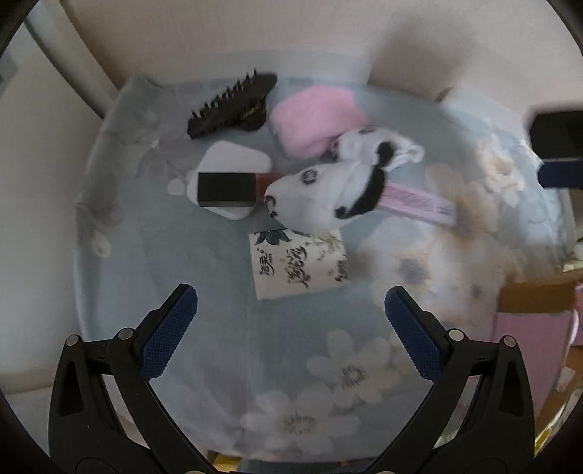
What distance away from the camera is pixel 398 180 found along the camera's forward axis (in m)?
0.184

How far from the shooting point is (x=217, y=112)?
17.4 cm

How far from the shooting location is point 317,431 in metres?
0.143

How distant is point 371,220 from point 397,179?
0.049 meters

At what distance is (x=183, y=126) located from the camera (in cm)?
19.2

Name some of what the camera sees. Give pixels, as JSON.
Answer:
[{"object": "printed tissue pack", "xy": [298, 268]}, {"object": "floral blue-grey cloth", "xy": [328, 365]}, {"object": "pink fluffy roll", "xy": [317, 120]}, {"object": "pink tube", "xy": [419, 202]}, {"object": "black cap", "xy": [229, 188]}, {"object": "cardboard box", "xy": [539, 303]}]

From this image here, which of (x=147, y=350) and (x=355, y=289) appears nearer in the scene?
(x=147, y=350)

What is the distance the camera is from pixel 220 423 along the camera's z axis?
0.140 metres

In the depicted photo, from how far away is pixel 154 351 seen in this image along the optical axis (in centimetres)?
6.3

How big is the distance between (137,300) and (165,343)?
12.5cm

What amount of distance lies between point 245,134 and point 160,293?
0.526ft

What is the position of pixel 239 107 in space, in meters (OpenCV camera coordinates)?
(-0.047, -0.119, 0.173)

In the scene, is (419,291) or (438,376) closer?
(438,376)

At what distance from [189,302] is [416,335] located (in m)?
0.102

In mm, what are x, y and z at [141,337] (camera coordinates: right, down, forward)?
(-54, 35, 62)

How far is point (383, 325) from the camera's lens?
0.165 metres

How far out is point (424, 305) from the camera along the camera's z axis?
16.5cm
